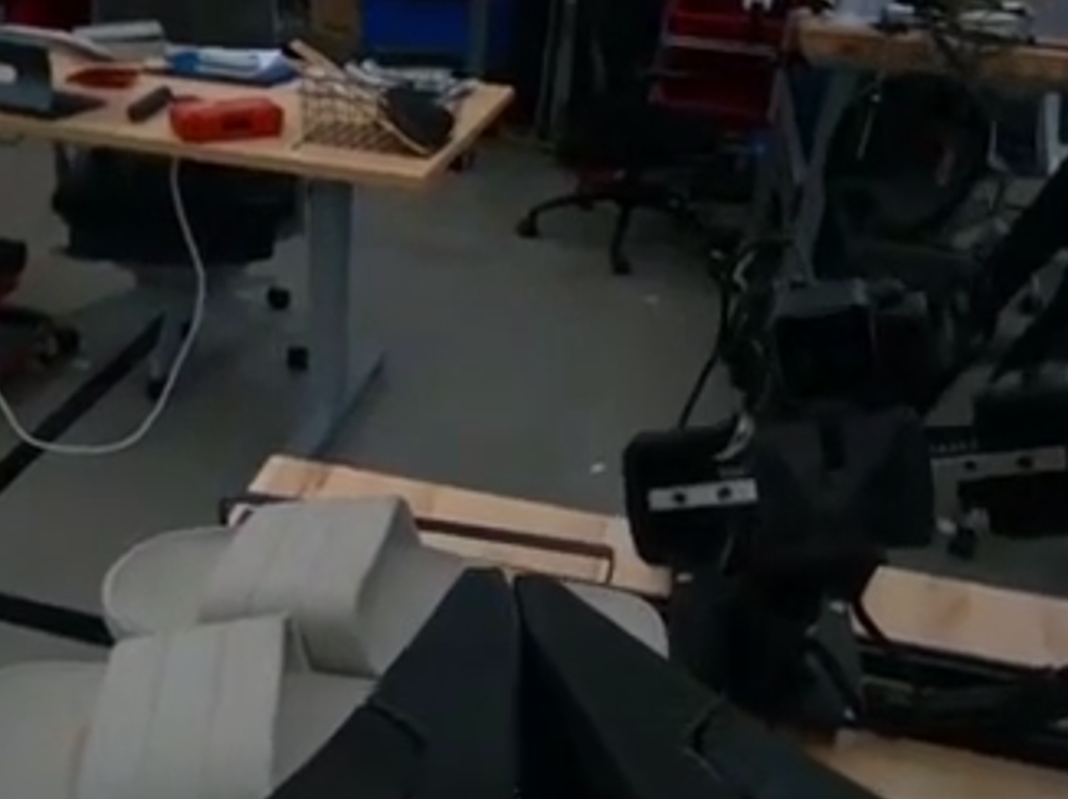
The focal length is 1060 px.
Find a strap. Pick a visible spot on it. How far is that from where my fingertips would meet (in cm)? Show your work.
Where the fingertips would meet: pixel (511, 633), depth ≈ 11.0 cm
Strap: pixel (178, 764), depth ≈ 37.6 cm
Ahead = object depth − fingertip depth = 37.6 − 11.0 = 26.6 cm
Right of the fingertips ≈ -9.3 cm
Down from the fingertips ≈ 9.3 cm
Straight-line distance = √(ahead² + right² + down²) = √(26.6² + (-9.3)² + 9.3²) = 29.7 cm
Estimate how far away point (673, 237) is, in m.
3.853
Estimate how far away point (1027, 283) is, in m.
2.093
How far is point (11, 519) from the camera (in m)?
2.196
